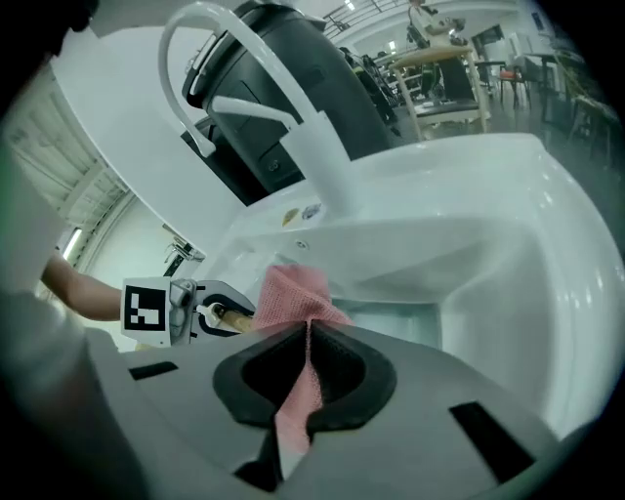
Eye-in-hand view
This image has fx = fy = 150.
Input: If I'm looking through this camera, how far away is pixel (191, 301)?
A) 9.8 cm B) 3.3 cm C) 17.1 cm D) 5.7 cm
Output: C
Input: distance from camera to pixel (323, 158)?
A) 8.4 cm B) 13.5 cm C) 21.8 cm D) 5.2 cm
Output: B
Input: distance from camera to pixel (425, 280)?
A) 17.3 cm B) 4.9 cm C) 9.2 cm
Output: A
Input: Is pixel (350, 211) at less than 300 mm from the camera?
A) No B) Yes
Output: B
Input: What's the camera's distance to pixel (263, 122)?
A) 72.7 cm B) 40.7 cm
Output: B
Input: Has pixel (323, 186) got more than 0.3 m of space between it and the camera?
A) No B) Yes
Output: A
